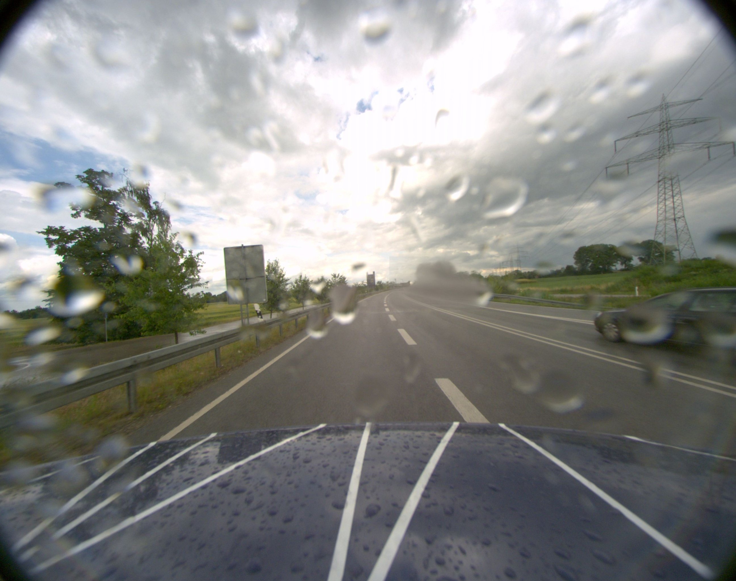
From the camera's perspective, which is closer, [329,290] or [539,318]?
[539,318]

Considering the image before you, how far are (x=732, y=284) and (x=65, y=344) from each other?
2273 inches

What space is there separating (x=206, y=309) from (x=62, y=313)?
2434 cm

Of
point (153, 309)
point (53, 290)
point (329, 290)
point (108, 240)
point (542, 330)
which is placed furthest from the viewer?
point (329, 290)

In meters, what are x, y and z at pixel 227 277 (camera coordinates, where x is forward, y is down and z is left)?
(10.27, -0.64, 5.65)

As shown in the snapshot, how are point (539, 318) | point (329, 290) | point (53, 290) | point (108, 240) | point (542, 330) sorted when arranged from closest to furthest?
point (542, 330) < point (539, 318) < point (53, 290) < point (108, 240) < point (329, 290)

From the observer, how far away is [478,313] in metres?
16.7

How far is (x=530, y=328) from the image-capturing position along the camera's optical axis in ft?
34.7

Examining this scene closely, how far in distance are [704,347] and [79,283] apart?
38.3m

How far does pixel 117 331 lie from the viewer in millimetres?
24899

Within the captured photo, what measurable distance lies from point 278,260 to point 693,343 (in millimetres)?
22895

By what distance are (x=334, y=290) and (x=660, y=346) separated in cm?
4624

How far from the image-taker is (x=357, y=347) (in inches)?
305

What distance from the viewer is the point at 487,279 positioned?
46708 mm

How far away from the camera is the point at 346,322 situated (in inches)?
545

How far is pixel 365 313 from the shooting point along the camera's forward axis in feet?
61.5

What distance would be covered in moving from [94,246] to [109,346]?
1118 centimetres

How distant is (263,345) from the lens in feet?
27.9

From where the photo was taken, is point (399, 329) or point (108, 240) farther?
point (108, 240)

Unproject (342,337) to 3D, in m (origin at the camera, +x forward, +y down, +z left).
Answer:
(9.53, 1.61, 0.98)

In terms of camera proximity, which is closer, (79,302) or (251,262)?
(251,262)

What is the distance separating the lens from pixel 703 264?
112ft

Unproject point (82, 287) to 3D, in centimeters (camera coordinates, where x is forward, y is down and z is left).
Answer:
(2391, -56, 2654)
